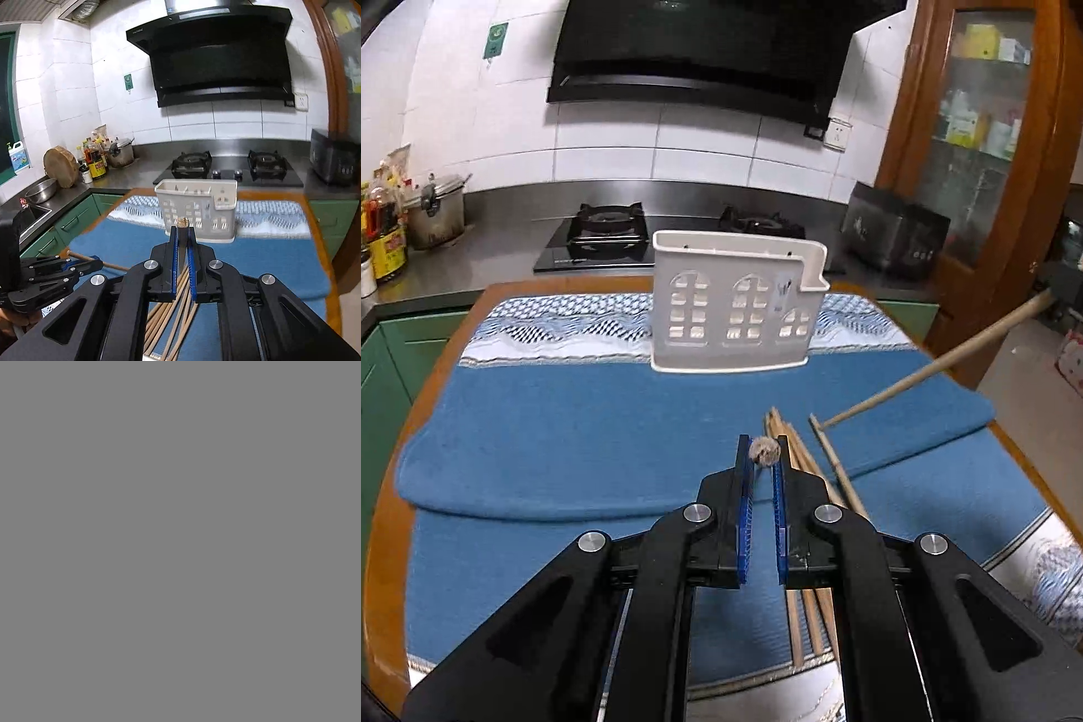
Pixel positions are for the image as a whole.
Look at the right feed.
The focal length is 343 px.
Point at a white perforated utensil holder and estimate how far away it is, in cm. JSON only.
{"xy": [735, 302], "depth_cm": 34.4}
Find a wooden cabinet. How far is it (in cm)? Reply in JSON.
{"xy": [978, 140], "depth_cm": 80.0}
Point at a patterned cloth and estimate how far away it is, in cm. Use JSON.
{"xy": [568, 327], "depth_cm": 39.8}
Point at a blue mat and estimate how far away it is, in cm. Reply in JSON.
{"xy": [584, 422], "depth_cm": 28.8}
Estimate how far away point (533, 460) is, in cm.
23.5
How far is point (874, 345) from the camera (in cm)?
51.1
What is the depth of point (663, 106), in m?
0.807
